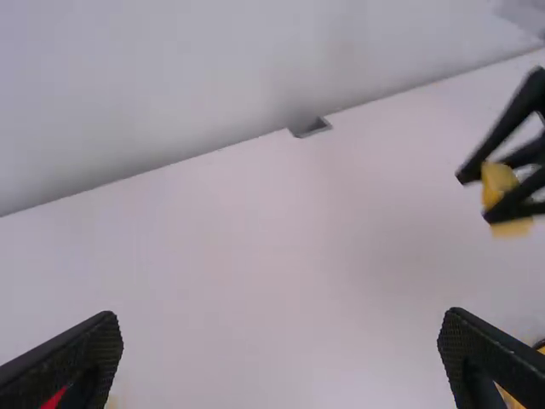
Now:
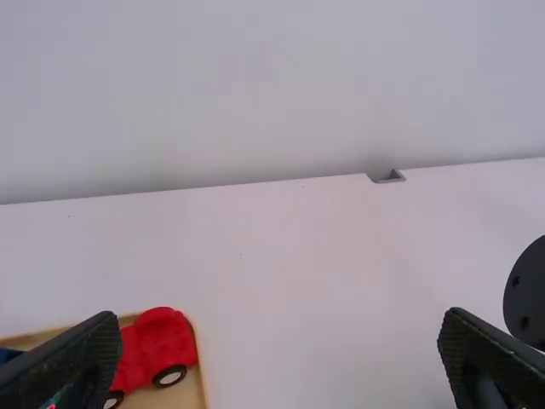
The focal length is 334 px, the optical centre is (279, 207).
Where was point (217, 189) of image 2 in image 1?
[109, 187]
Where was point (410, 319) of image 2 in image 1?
[334, 297]
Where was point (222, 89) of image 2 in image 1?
[68, 71]
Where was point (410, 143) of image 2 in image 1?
[325, 84]
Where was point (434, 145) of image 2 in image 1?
[353, 80]
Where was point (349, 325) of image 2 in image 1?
[268, 322]
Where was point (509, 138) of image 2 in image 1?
[434, 55]
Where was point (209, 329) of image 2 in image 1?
hidden
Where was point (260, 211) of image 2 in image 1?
[161, 205]
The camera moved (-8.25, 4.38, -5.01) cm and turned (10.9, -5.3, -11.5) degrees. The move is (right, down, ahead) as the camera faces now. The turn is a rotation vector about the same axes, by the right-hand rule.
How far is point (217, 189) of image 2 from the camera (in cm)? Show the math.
Match in image 1: (109, 187)
Lens distortion: small
Corrected for the turn = (109, 187) rotated by (-10.9, 5.3, 11.5) degrees = (147, 221)
Disparity in x = 147 - 217 = -70 px
Pixels from centre = 147 - 279 = -132 px
Depth = (focal length * move right - pixels from centre * move ahead) / disparity = (334 * (-8.25) - (-132) * (-5.01)) / (-70) = (-2755.5 - 661.32) / (-70) = -3416.82 / (-70) = 48.8 cm
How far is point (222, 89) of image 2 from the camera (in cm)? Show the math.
Match in image 1: (68, 71)
Lens distortion: small
Corrected for the turn = (68, 71) rotated by (-10.9, 5.3, 11.5) degrees = (142, 113)
Disparity in x = 142 - 222 = -80 px
Pixels from centre = 142 - 279 = -137 px
Depth = (focal length * move right - pixels from centre * move ahead) / disparity = (334 * (-8.25) - (-137) * (-5.01)) / (-80) = (-2755.5 - 686.37) / (-80) = -3441.87 / (-80) = 43.0 cm
